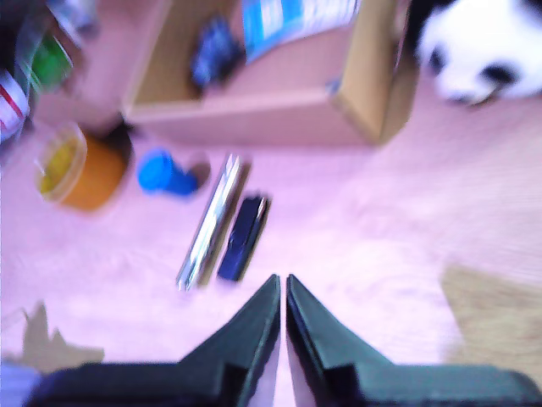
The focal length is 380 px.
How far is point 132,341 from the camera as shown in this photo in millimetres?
326

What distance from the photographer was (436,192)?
9.07 inches

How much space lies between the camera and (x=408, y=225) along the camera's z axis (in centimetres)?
23.3

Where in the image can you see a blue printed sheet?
(292, 21)

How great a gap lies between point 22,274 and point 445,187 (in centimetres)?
47.7

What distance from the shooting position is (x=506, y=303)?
0.635 ft

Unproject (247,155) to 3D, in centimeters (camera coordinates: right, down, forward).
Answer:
(-2.4, -4.1, 32.6)

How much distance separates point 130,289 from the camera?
349 millimetres

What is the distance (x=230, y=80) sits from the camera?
0.371m

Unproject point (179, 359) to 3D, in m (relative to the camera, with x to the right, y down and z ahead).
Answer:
(-0.073, 0.118, 0.293)

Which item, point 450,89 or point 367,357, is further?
point 450,89

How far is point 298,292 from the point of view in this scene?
0.114 m

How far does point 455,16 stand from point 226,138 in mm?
178

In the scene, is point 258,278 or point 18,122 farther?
point 18,122

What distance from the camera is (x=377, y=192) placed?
25.1 cm

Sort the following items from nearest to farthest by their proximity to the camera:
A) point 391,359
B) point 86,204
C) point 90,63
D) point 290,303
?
point 290,303
point 391,359
point 86,204
point 90,63

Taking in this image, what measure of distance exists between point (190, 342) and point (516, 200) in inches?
9.31

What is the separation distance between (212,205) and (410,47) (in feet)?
0.610
